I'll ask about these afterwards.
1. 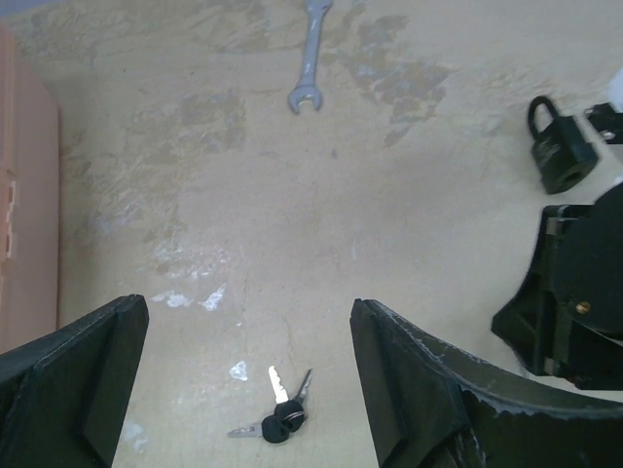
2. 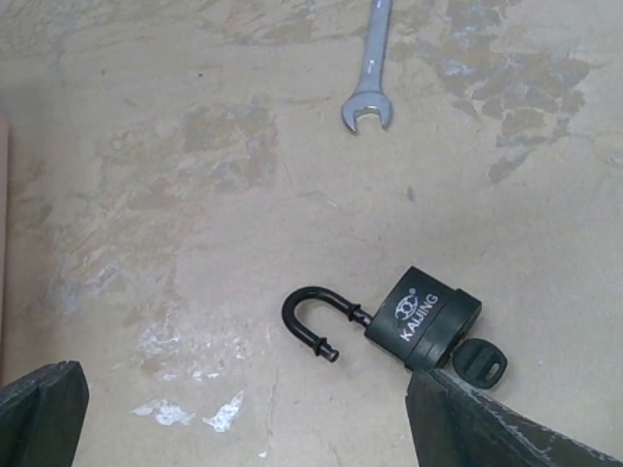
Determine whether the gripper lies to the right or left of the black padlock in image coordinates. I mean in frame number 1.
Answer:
Left
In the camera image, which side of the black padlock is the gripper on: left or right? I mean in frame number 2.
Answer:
Left
